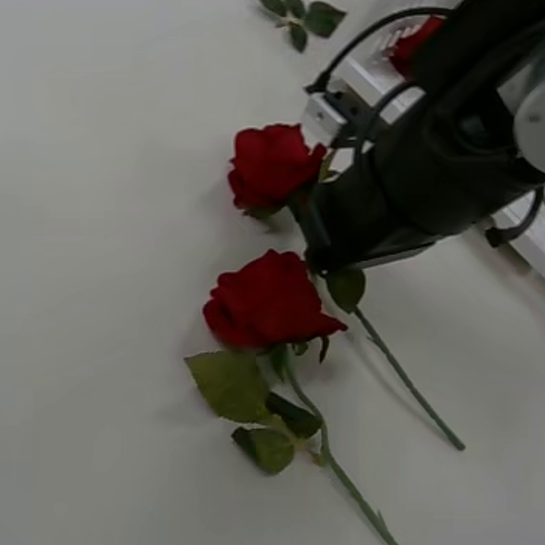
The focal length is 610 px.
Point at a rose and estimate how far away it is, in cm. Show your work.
Location: (270, 300)
Opposite edges: (214, 336), (314, 286)
Span in the image = sqrt((314 - 214)**2 + (336 - 286)**2) = 112 px
Actual span ~ 7.8 cm
Depth = focal length * actual span / span in the image = 610 * 7.8 / 112 = 42.5 cm
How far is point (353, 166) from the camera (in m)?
0.405
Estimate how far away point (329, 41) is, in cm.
74.7
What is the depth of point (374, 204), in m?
0.392
